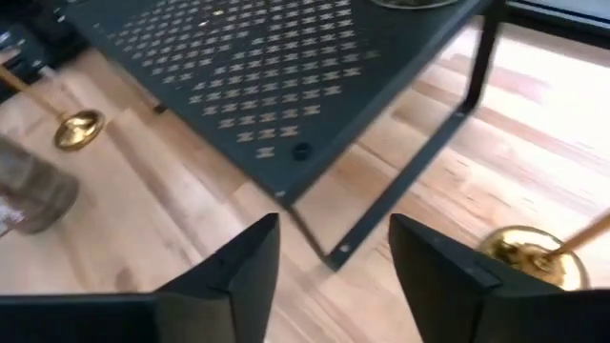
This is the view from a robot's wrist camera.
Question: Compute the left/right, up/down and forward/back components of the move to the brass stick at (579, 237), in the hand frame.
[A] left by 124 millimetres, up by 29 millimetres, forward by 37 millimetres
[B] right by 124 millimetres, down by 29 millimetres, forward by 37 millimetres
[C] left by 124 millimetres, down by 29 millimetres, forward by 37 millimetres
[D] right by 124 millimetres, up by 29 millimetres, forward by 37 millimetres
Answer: B

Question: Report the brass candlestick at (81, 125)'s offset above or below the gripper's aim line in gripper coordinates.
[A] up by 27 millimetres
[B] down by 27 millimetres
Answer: B

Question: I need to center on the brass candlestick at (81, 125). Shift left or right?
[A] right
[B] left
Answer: B

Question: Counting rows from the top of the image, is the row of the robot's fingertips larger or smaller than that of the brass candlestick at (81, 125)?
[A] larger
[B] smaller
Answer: A

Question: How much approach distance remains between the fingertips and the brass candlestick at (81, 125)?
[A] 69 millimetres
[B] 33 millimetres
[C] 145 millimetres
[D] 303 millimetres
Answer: D

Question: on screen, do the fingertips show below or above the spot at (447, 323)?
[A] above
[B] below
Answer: A

